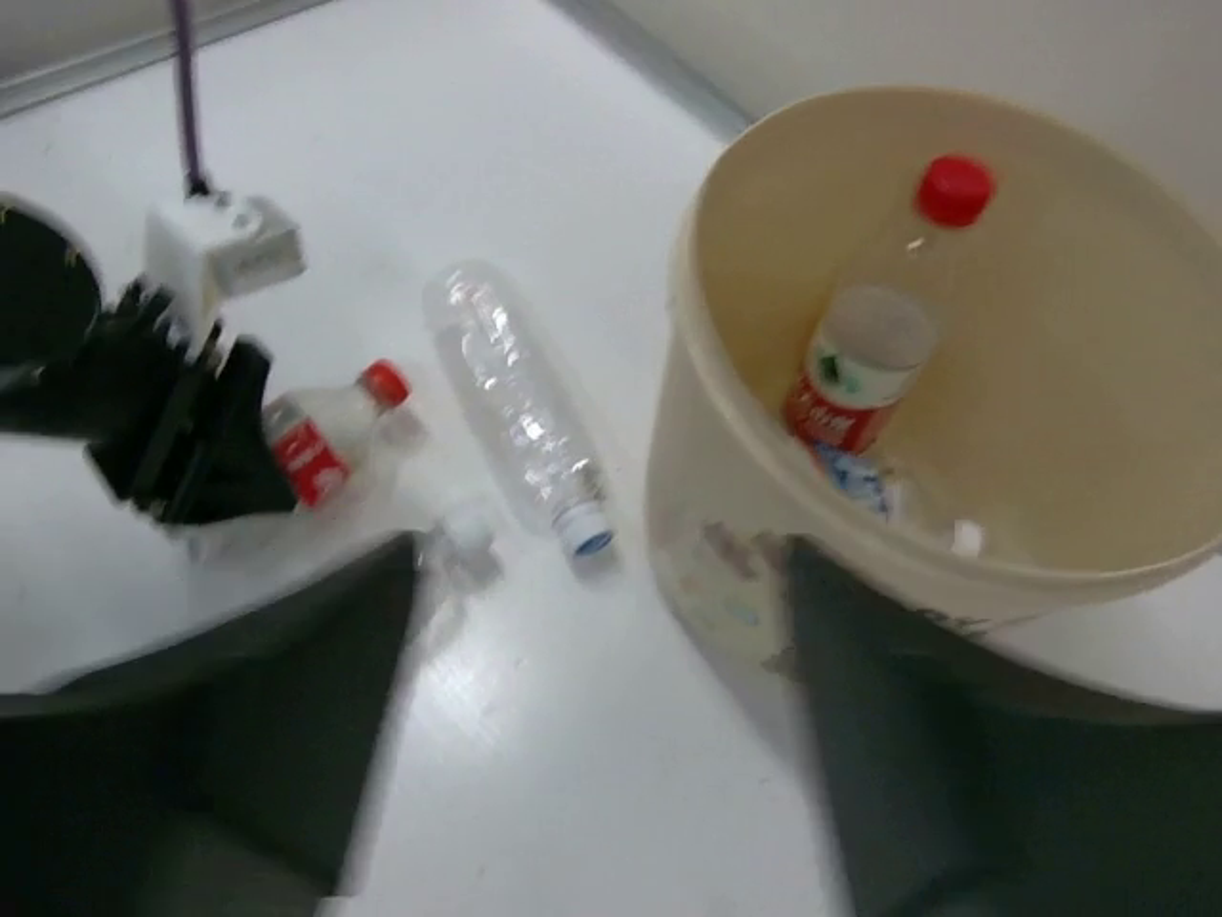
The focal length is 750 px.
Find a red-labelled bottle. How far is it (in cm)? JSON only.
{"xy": [875, 335], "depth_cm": 39.3}
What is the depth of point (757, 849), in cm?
40.1
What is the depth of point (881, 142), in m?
0.35
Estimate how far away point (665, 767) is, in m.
0.42
